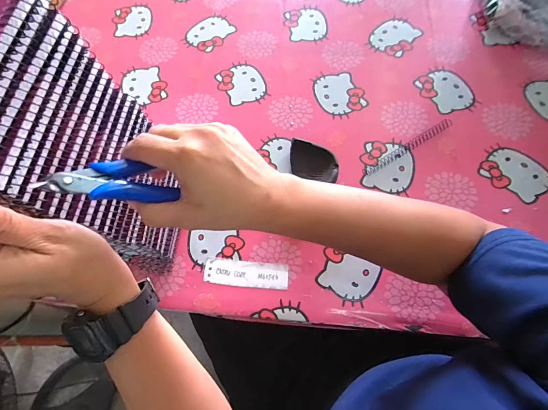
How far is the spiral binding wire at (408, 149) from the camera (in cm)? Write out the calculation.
Edge pixels: (365, 172), (450, 121)
Actual size ≈ 14.2 cm
Size in the image = √((450 - 365)² + (172 - 121)²) = 99 px
Focal length ≈ 310 px
Depth = focal length × actual size / size in the image = 310 × 14.2 / 99 = 44.5 cm
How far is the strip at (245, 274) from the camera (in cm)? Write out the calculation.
Edge pixels: (204, 270), (288, 278)
Actual size ≈ 10.8 cm
Size in the image = √((288 - 204)² + (278 - 270)²) = 84 px
Depth = focal length × actual size / size in the image = 310 × 10.8 / 84 = 39.9 cm
